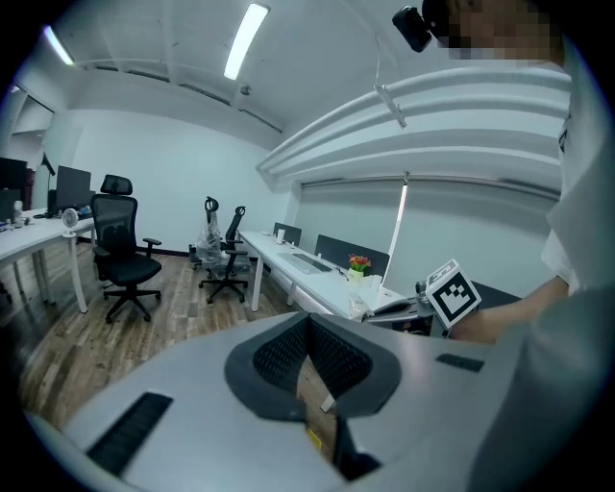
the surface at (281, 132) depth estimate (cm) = 285
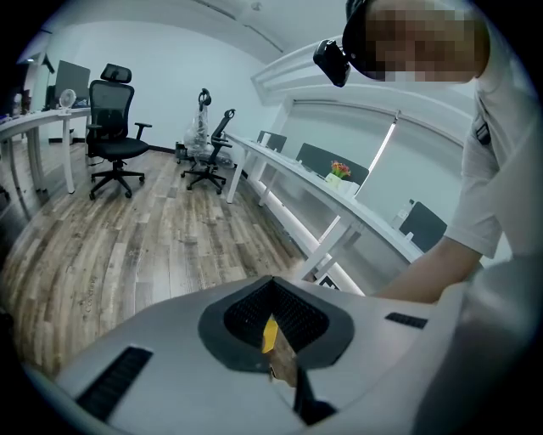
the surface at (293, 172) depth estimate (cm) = 69
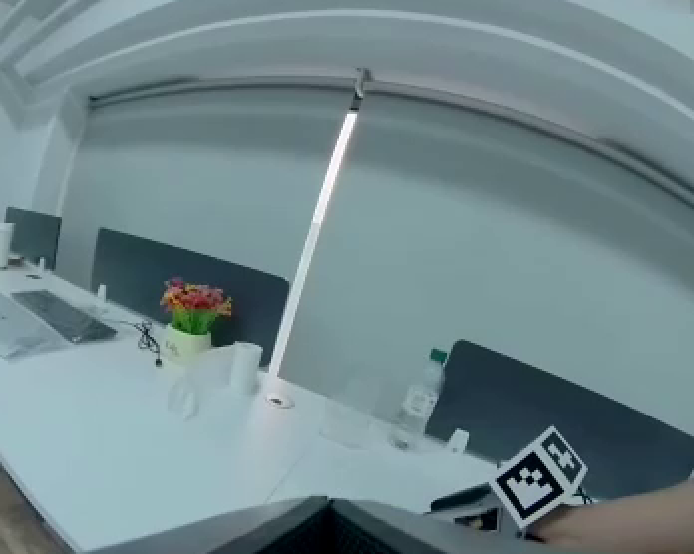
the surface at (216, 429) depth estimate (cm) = 41
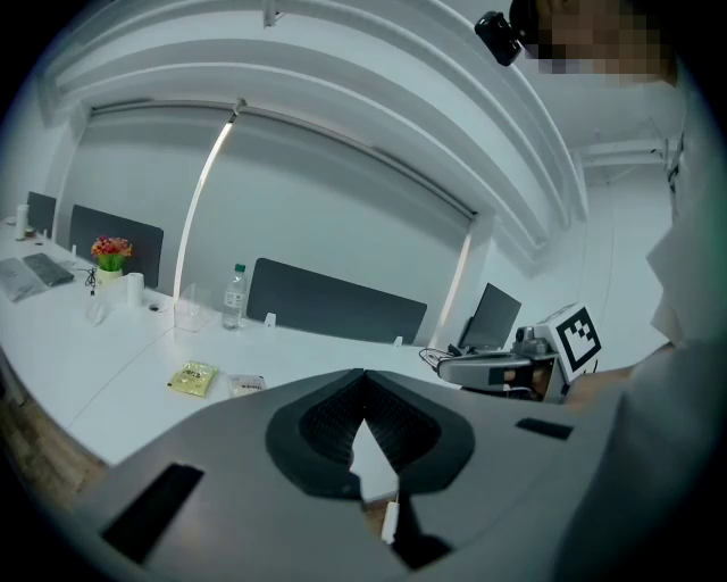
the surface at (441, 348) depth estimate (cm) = 120
